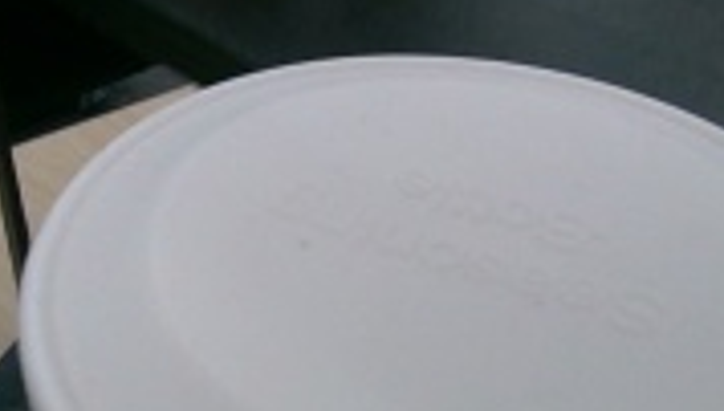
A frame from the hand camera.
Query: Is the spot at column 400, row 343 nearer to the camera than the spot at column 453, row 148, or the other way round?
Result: the spot at column 400, row 343
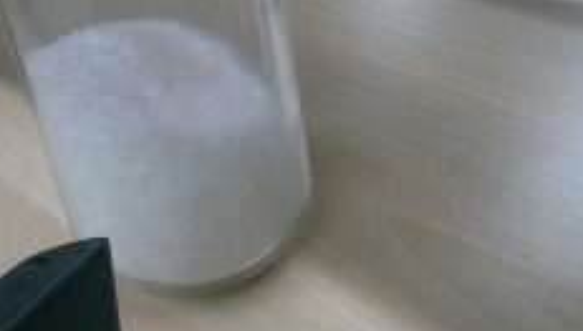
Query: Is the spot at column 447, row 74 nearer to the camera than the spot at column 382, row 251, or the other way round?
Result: the spot at column 382, row 251
